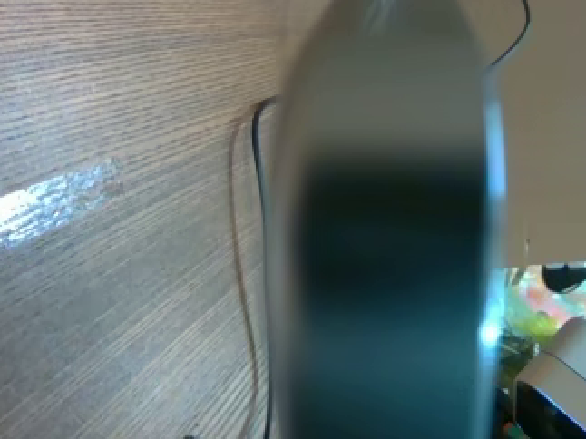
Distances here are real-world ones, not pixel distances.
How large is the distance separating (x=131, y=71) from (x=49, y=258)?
0.307 feet

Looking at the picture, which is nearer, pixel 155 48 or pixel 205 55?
pixel 155 48

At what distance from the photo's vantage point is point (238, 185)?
35.2cm

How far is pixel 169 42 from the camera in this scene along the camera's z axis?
30.3 centimetres

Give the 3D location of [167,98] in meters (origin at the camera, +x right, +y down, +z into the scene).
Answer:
(-0.060, -0.059, 0.299)

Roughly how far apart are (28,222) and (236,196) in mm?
138

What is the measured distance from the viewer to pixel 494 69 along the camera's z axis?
0.824m

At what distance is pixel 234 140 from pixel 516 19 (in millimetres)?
610

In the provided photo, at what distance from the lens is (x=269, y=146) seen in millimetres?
389

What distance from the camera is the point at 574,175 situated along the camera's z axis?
82.4cm

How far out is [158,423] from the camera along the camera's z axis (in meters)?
0.280

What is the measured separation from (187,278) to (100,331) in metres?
0.059

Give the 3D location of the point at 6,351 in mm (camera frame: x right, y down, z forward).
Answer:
(-94, 43, 216)

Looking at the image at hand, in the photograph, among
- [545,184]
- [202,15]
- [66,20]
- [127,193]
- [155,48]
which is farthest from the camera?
[545,184]

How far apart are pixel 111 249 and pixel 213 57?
0.431 feet

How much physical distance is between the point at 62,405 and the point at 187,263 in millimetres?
90

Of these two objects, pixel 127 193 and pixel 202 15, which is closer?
pixel 127 193

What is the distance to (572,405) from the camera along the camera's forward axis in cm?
12.6

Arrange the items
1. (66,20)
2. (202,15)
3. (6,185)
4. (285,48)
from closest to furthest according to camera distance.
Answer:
(6,185), (66,20), (202,15), (285,48)

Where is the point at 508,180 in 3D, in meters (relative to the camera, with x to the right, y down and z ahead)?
(0.335, -0.060, 0.874)

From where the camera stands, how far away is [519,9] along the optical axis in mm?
782

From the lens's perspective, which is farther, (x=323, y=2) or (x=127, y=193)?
(x=323, y=2)

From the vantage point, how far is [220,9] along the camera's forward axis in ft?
1.133
